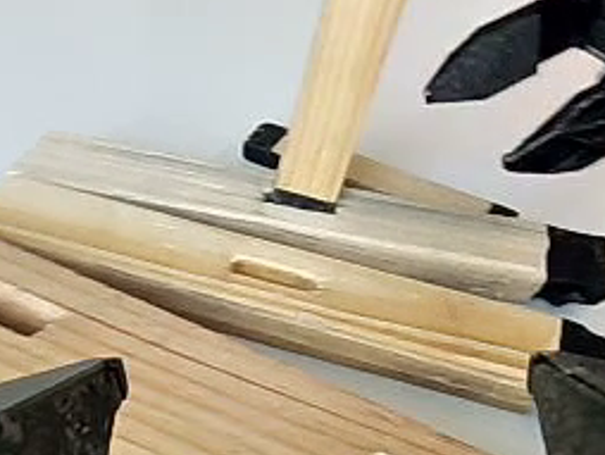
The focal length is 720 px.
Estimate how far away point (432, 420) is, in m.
0.23
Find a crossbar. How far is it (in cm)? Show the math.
Location: (356, 36)
Edges: (317, 25), (390, 44)
Apparent span = √((390 - 317)² + (44 - 25)²) = 75 px
Actual span ≈ 2.7 cm
Depth = focal length · actual span / apparent span = 720 · 2.7 / 75 = 25.9 cm
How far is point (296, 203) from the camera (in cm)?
28.4
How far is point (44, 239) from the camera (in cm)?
24.1
